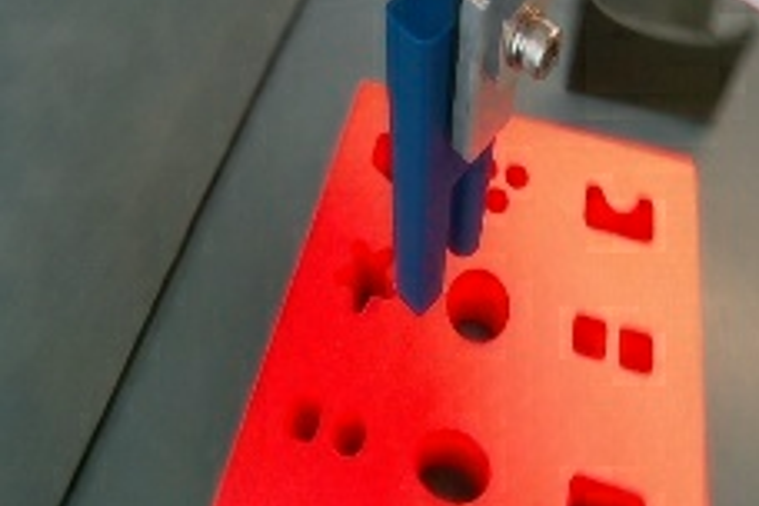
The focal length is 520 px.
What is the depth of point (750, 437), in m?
0.305
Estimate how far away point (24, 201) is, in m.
0.301
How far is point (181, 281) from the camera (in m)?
0.362
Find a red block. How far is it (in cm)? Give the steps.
Position in the image: (477, 457)
Opposite edges: (278, 325), (704, 421)
Size in pixels = √((704 - 278)² + (421 - 325)²) = 437 px
Actual size ≈ 22.7 cm
Distance = focal length × actual size / size in pixels = 520 × 22.7 / 437 = 27.0 cm
